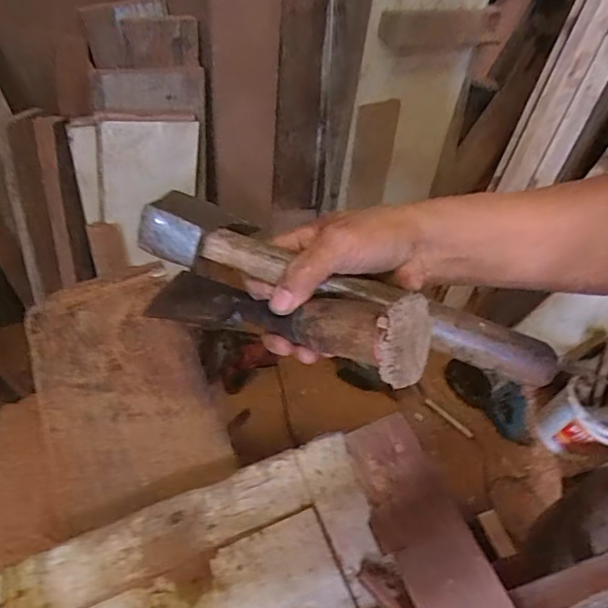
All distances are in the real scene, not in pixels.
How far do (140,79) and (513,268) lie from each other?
1053 millimetres

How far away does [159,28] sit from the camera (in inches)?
43.94

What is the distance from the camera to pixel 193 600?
470 mm

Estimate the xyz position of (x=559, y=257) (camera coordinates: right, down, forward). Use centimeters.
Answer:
(19.1, -3.4, 38.0)

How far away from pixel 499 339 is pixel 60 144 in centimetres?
112.3

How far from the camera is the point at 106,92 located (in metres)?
1.153

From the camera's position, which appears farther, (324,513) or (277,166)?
(277,166)

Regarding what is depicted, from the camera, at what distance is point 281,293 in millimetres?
340

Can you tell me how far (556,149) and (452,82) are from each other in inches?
13.68

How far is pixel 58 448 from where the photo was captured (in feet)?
1.930

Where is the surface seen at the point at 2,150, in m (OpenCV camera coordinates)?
(-0.613, -0.311, 1.032)

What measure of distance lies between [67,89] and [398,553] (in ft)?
3.807

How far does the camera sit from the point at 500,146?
1.758 meters

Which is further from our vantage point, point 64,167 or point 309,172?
point 309,172

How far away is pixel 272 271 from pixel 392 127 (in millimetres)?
1239

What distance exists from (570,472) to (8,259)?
4.986 ft

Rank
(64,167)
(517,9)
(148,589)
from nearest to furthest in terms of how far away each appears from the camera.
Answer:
(148,589) → (64,167) → (517,9)

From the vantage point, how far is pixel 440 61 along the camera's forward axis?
138.1 cm

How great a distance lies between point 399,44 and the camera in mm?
1301

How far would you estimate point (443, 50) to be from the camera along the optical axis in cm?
136.3

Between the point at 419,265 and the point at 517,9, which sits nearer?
the point at 419,265

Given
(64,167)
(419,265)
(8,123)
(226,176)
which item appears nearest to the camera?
(419,265)

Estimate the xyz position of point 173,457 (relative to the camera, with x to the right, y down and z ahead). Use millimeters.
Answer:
(-153, 181, 582)
